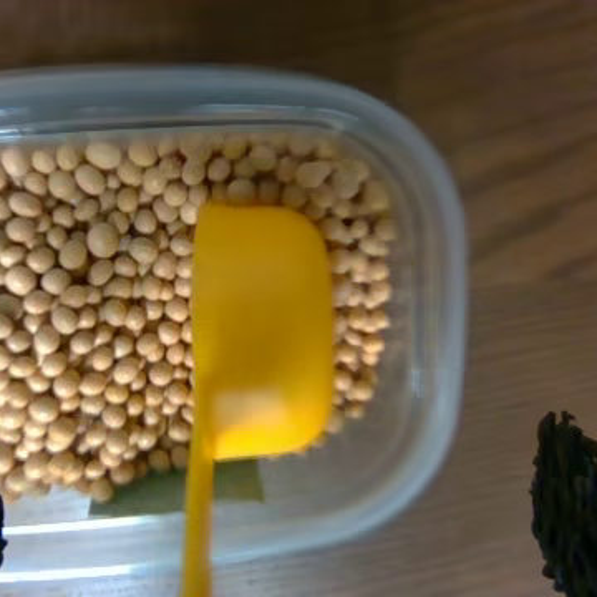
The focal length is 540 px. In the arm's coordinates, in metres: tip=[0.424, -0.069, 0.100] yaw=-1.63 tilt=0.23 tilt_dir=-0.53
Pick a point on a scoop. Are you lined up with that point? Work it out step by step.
Scoop: at (261, 299)
Going straight down, the gripper lands at: (232, 418)
Error right in the image ≈ 0.006 m
Error up in the image ≈ 0.027 m
Image right, in the arm's axes = (cos(yaw), sin(yaw)) = (cos(-1.63), sin(-1.63)) = (-0.059, -0.998)
Image up, in the arm's axes = (-sin(yaw), cos(yaw)) = (0.998, -0.059)
Move = error right × image right + error up × image up = 0.006 × (-0.059, -0.998) + 0.027 × (0.998, -0.059) = (0.027, -0.008) m
Goal = tip + move = (0.424, -0.069) + (0.027, -0.008) = (0.451, -0.077) m
Length of the move = √(0.027² + (-0.008)²) = 0.028 m
Lined up (within 0.02 m)? 0.028 ≥ 0.02, so no
